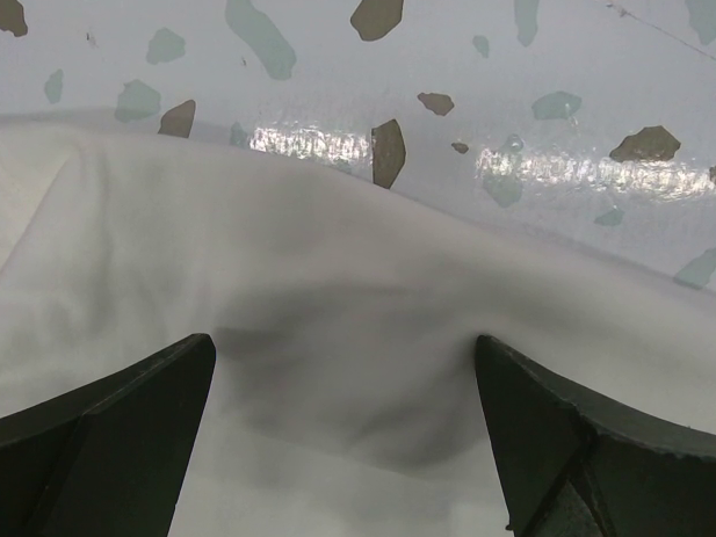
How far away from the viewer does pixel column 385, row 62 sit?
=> Roughly 141 millimetres.
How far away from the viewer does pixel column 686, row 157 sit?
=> Roughly 131 millimetres.
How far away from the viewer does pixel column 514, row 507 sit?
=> Roughly 110 millimetres.
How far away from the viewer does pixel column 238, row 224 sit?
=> Roughly 152 millimetres.
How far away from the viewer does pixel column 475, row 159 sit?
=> Roughly 141 millimetres.
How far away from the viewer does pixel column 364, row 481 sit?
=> Roughly 163 millimetres.
